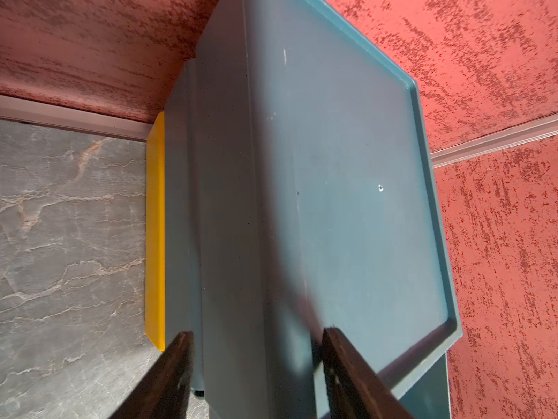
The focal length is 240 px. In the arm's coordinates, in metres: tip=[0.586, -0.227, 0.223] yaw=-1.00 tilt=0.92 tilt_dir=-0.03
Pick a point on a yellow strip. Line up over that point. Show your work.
Yellow strip: pixel (155, 274)
Going straight down, the gripper lands at: (258, 341)
Gap right in the image ≈ -0.006 m
Gap up in the image ≈ 0.024 m
Image right, in the arm's axes = (cos(yaw), sin(yaw)) = (cos(-1.00), sin(-1.00)) = (0.540, -0.841)
Image up, in the arm's axes = (-sin(yaw), cos(yaw)) = (0.841, 0.540)
Move = gap right · image right + gap up · image up = -0.006 · (0.540, -0.841) + 0.024 · (0.841, 0.540) = (0.017, 0.018) m
Goal = tip + move = (0.586, -0.227) + (0.017, 0.018) = (0.603, -0.209) m
Distance to move = √(0.017² + 0.018²) = 0.025 m
Already lined up (within 0.02 m)? 0.025 ≥ 0.02, so no
